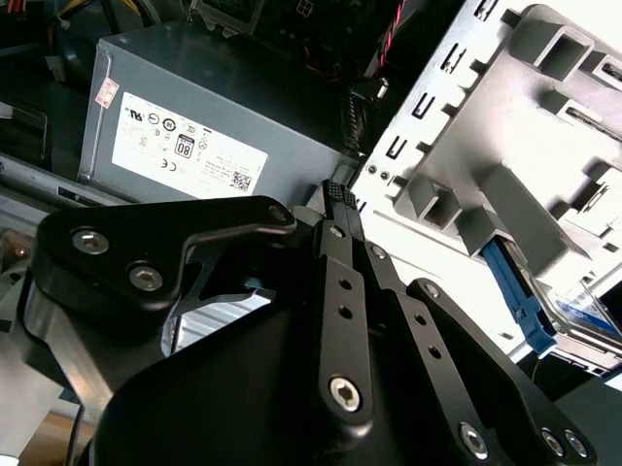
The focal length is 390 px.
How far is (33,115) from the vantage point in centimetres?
19.9

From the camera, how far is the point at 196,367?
65mm

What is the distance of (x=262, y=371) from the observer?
0.231 ft

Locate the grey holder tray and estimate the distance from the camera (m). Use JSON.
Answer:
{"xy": [544, 127], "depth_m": 0.337}

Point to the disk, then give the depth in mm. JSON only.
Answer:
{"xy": [520, 292], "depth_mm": 305}

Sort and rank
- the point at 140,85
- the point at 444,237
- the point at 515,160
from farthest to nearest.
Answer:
the point at 444,237 > the point at 515,160 > the point at 140,85

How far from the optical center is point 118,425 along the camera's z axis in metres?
0.05

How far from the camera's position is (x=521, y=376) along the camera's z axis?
0.09 meters

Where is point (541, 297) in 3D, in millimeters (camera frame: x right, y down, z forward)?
(180, 51, 296)

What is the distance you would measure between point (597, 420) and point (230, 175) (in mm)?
2064

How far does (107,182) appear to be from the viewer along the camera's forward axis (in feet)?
0.71

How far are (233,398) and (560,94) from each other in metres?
0.36

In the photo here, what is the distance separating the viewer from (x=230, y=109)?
19.1 cm

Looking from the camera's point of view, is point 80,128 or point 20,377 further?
point 20,377

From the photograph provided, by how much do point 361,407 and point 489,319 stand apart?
0.47 metres

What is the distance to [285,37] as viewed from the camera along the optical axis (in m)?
0.29

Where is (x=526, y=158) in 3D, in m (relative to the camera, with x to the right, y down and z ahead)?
(0.201, -0.067, 0.353)

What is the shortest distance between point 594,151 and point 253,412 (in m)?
0.40

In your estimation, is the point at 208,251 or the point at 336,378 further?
the point at 208,251
